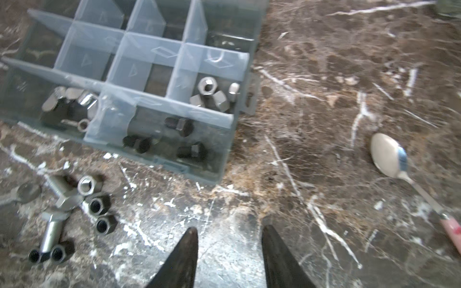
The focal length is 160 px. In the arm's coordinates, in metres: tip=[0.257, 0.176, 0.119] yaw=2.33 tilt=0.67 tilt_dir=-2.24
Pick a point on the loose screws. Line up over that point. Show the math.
Loose screws: pixel (53, 231)
Going straight down, the gripper lands at: (238, 203)
Gap right in the image ≈ -0.234 m
Gap up in the image ≈ -0.033 m
Image right, in the arm's axes = (cos(yaw), sin(yaw)) = (cos(2.33), sin(2.33)) = (-0.688, 0.725)
Image up, in the arm's axes = (-sin(yaw), cos(yaw)) = (-0.725, -0.688)
Move = gap right · image right + gap up · image up = -0.234 · (-0.688, 0.725) + (-0.033) · (-0.725, -0.688) = (0.185, -0.147) m
New position = tip + move = (0.257, 0.176) + (0.185, -0.147) = (0.442, 0.029) m
Distance to move = √(0.185² + (-0.147)²) = 0.236 m
Lined up to begin with (within 0.02 m)? 0.236 ≥ 0.02, so no
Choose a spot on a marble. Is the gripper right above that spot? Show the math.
Marble: pixel (324, 125)
Going straight down, the gripper lands at: (238, 203)
Gap right in the image ≈ 0.110 m
Gap up in the image ≈ 0.091 m
Image right, in the arm's axes = (cos(yaw), sin(yaw)) = (cos(2.33), sin(2.33)) = (-0.688, 0.725)
Image up, in the arm's axes = (-sin(yaw), cos(yaw)) = (-0.725, -0.688)
Move = gap right · image right + gap up · image up = 0.110 · (-0.688, 0.725) + 0.091 · (-0.725, -0.688) = (-0.142, 0.017) m
New position = tip + move = (0.257, 0.176) + (-0.142, 0.017) = (0.115, 0.193) m
Distance to move = √((-0.142)² + 0.017²) = 0.143 m
Lined up (within 0.02 m)? 0.143 ≥ 0.02, so no
